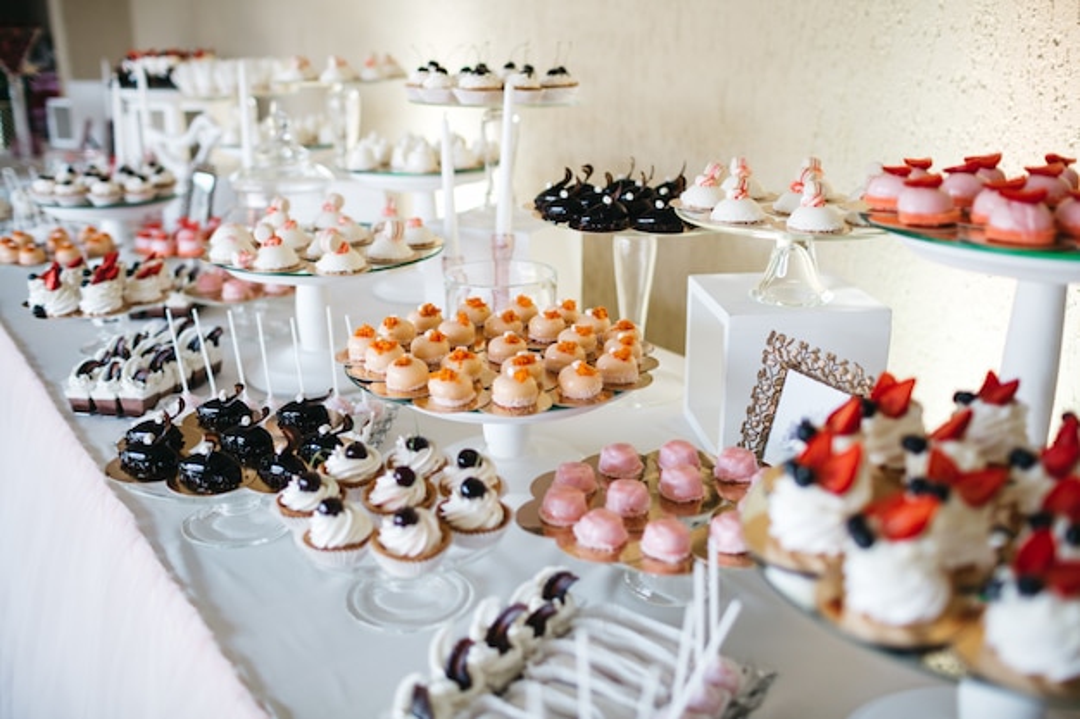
Operator: Find the distance between the strawberry topped dessert at (925, 202) and the camera.
Robot: 126 cm
Operator: Find the distance between the white frosted cupcake at (337, 535) and the camera.
Robot: 121 cm
Operator: Find the distance between the cake pop stick at (264, 359) and the camera.
Robot: 149 cm
Operator: Find the distance between the spot at pixel (963, 47) and the camera.
Robot: 168 cm
Operator: Find the distance between the spot at pixel (1070, 464) and the camera.
Robot: 107 cm
Operator: Find the distance between the spot at pixel (1011, 75) and the camera.
Robot: 162 cm
Operator: how far away is the cake pop stick at (264, 359) from the strawberry topped dessert at (925, 202)
Robot: 68 cm
Operator: From where this photo was taken, how far away is the spot at pixel (853, 121)?
Robot: 185 cm
